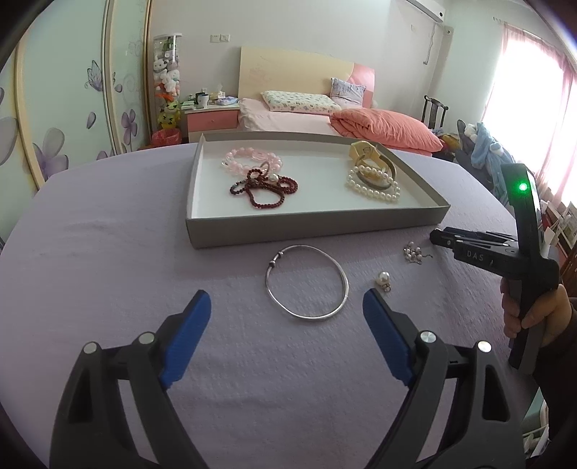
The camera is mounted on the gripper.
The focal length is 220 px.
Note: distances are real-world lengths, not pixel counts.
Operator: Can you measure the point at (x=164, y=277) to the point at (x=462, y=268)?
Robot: Just about 33.1 centimetres.
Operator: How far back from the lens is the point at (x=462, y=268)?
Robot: Maybe 21.6 centimetres.
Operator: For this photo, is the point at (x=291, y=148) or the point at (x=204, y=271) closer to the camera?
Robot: Going with the point at (x=204, y=271).
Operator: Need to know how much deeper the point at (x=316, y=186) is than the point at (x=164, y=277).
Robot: Approximately 12.4 centimetres.
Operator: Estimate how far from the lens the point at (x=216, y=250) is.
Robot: 19.0 centimetres or so.
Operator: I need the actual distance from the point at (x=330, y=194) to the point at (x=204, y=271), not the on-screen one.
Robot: ~18.1 centimetres
